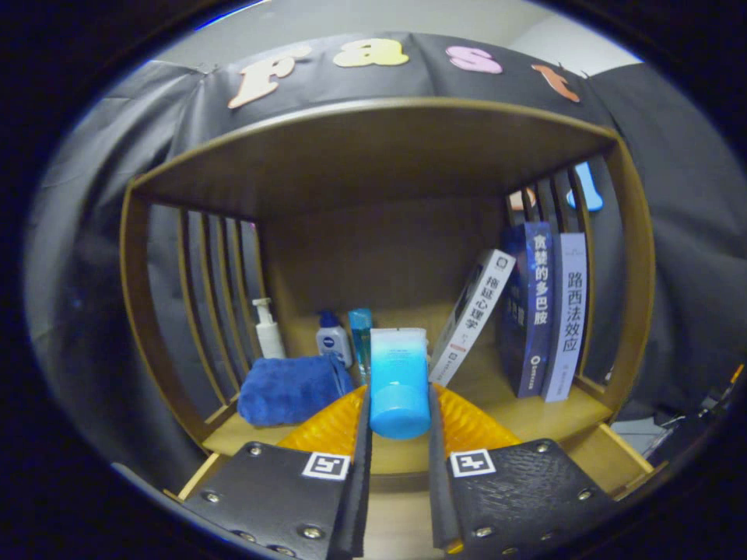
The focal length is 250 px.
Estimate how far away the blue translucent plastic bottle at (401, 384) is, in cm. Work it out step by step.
True size ≈ 3.3 cm
Endpoints: (369, 384), (429, 384)
Apparent size = 429 - 369 = 60 px
Depth = focal length * true size / apparent size = 250 * 3.3 / 60 = 13.8 cm
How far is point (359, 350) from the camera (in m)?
0.447
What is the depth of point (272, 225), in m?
0.482
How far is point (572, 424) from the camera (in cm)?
21.2
